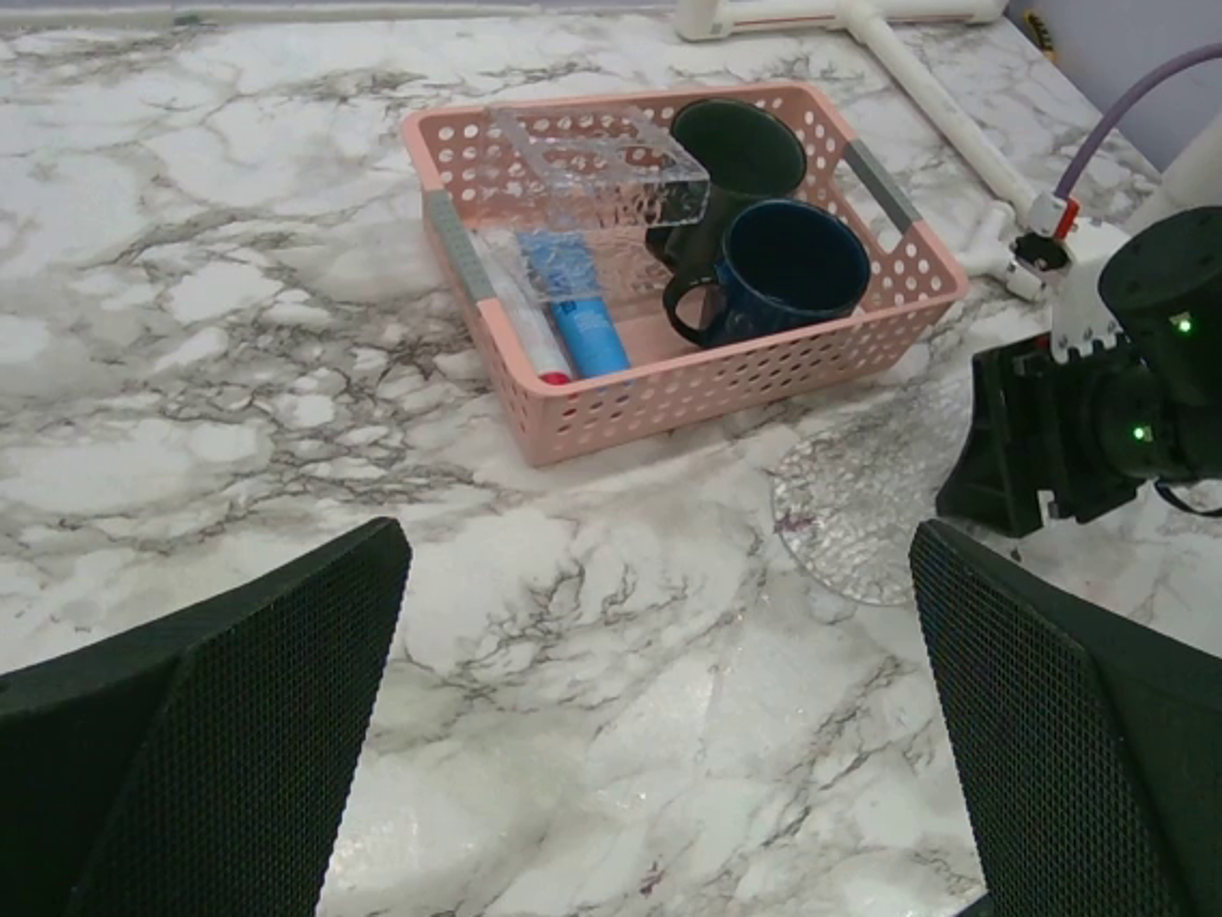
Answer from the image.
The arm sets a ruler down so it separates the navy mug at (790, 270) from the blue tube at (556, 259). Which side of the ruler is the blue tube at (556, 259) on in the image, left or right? Left.
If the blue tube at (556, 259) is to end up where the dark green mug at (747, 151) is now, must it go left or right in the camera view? Right.
